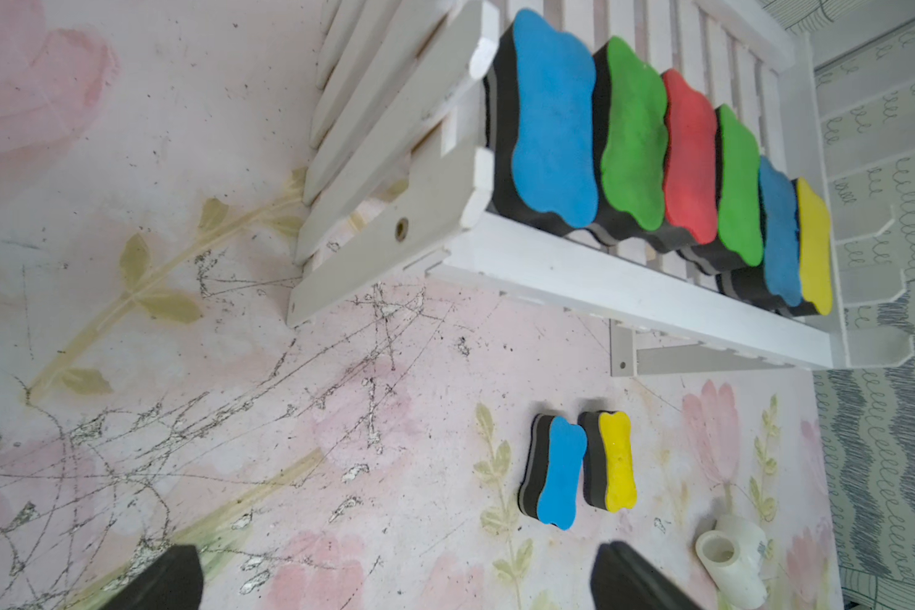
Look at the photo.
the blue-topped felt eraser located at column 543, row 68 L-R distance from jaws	right 5.0 cm
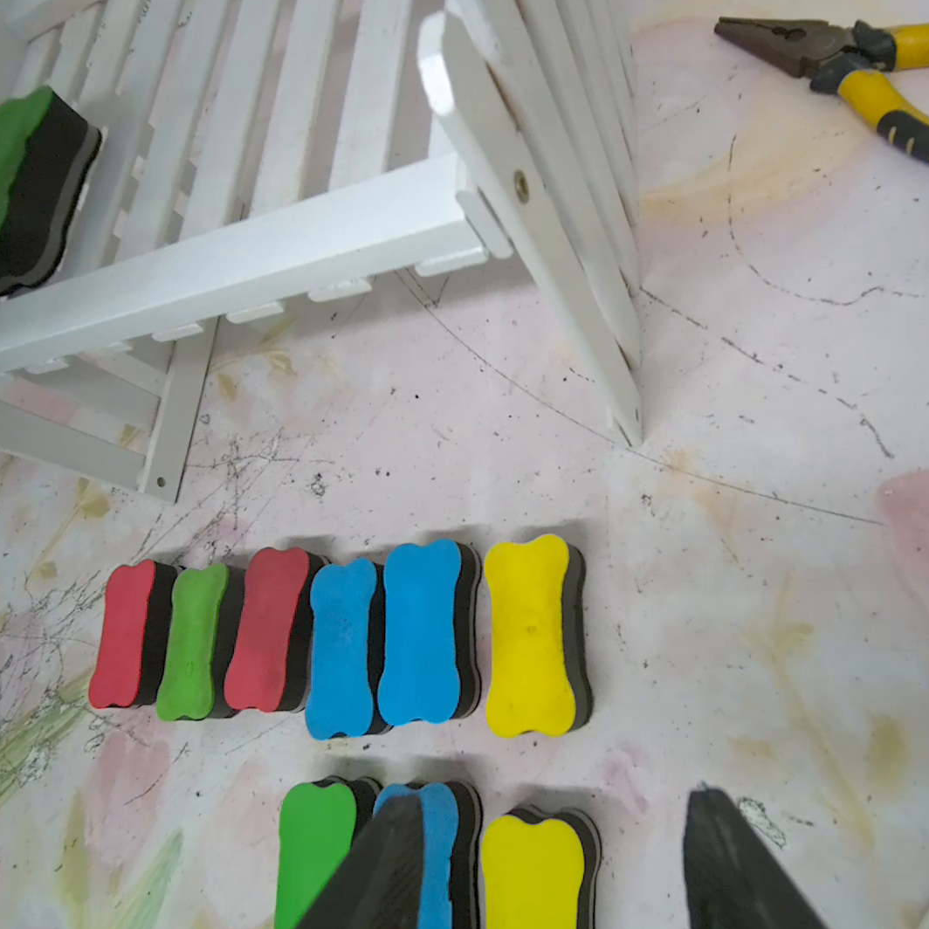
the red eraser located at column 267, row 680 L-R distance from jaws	left 13.0 cm
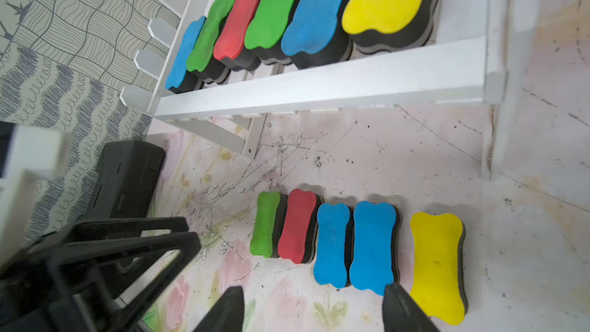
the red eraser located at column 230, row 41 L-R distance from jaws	left 6.0 cm
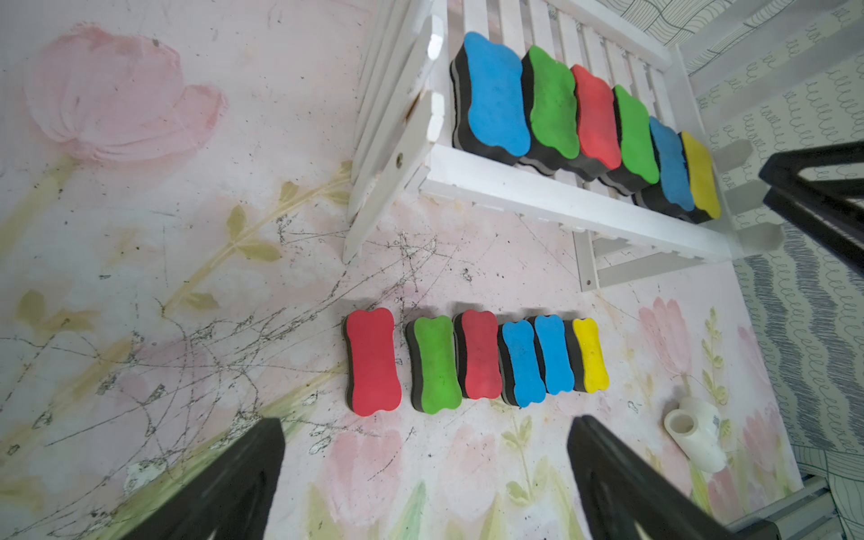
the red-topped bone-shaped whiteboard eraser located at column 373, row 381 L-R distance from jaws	left 3.9 cm
